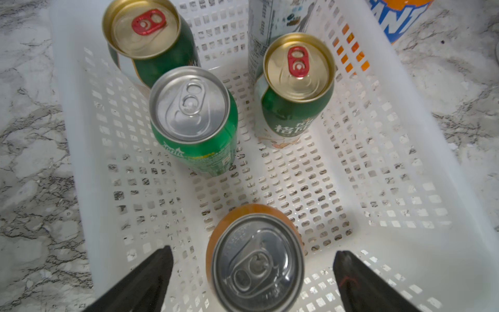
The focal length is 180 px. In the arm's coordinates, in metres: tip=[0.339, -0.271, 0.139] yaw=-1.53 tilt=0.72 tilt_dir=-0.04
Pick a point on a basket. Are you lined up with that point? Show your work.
Basket: pixel (91, 216)
Spot straight below the gripper: (251, 254)
Offset right in the image ≈ -0.102 m
Offset up in the image ≈ 0.020 m
Image right, in the arm's axes = (cos(yaw), sin(yaw)) = (cos(-1.53), sin(-1.53)) = (0.041, -0.999)
Image up, in the arm's axes = (-sin(yaw), cos(yaw)) = (0.999, 0.041)
Move = offset right * image right + offset up * image up = -0.102 * (0.041, -0.999) + 0.020 * (0.999, 0.041) = (0.016, 0.103) m
Target = tip + move = (0.339, -0.271) + (0.016, 0.103) = (0.355, -0.168) m
Length of the move = sqrt(0.016^2 + 0.103^2) = 0.104 m
Lined up (within 0.02 m)? 0.104 >= 0.02, so no
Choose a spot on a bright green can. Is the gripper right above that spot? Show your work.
Bright green can: pixel (193, 113)
Spot straight below the gripper: (251, 254)
Offset right in the image ≈ -0.039 m
Offset up in the image ≈ 0.082 m
Image right, in the arm's axes = (cos(yaw), sin(yaw)) = (cos(-1.53), sin(-1.53)) = (0.041, -0.999)
Image up, in the arm's axes = (-sin(yaw), cos(yaw)) = (0.999, 0.041)
Move = offset right * image right + offset up * image up = -0.039 * (0.041, -0.999) + 0.082 * (0.999, 0.041) = (0.080, 0.042) m
Target = tip + move = (0.339, -0.271) + (0.080, 0.042) = (0.419, -0.229) m
Length of the move = sqrt(0.080^2 + 0.042^2) = 0.090 m
Lined up (within 0.02 m)? 0.090 >= 0.02, so no
